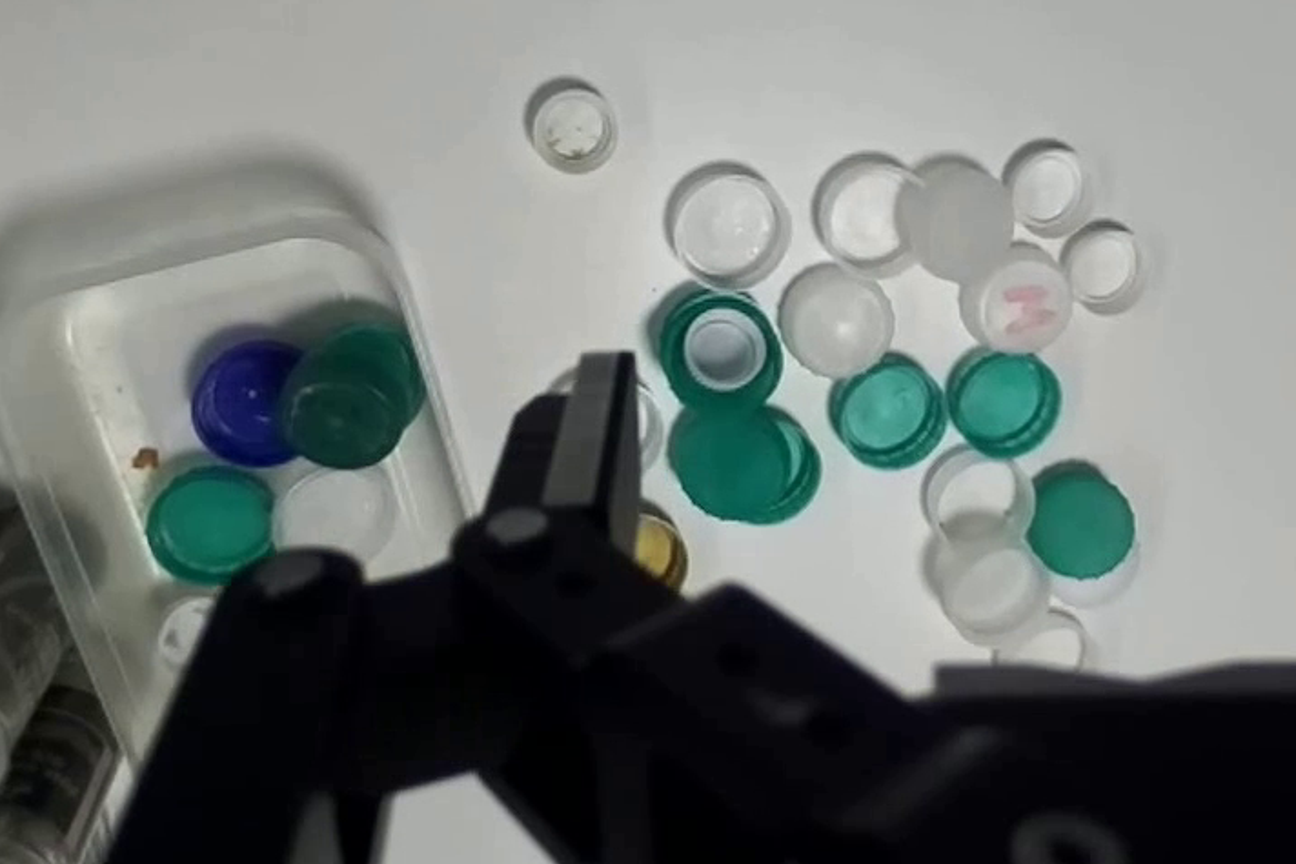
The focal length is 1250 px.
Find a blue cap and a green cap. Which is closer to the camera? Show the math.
Blue cap: at (233, 408), depth ~ 38.9 cm
Green cap: at (1002, 384), depth ~ 45.8 cm
Depths: 38.9 < 45.8
Closer to the camera: blue cap
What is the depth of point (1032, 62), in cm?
43.3
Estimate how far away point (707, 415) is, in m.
0.43
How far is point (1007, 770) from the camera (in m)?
0.08
